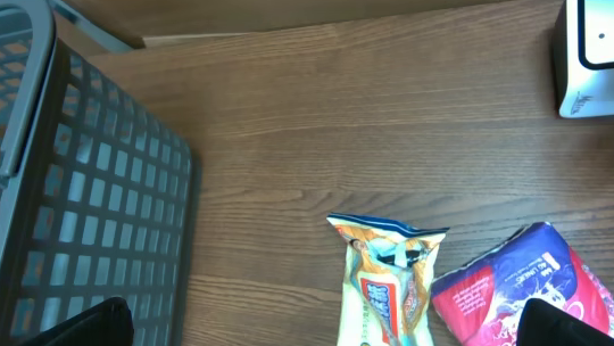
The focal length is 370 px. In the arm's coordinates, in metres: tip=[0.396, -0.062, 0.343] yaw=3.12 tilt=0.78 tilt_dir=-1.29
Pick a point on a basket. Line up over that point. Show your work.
Basket: at (75, 172)
Going straight down, the gripper lands at: (400, 302)
Error right in the image ~ -0.266 m
Error up in the image ~ 0.108 m
Image right, in the arm's axes = (cos(yaw), sin(yaw)) = (cos(3.12), sin(3.12)) = (-1.000, 0.022)
Image up, in the arm's axes = (-sin(yaw), cos(yaw)) = (-0.022, -1.000)
Move = error right * image right + error up * image up = -0.266 * (-1.000, 0.022) + 0.108 * (-0.022, -1.000) = (0.264, -0.114) m
Target = tip + move = (0.396, -0.062) + (0.264, -0.114) = (0.660, -0.176) m
Length of the move = sqrt(0.264**2 + (-0.114)**2) = 0.288 m
Lined up to begin with (within 0.02 m)? 0.288 >= 0.02, so no
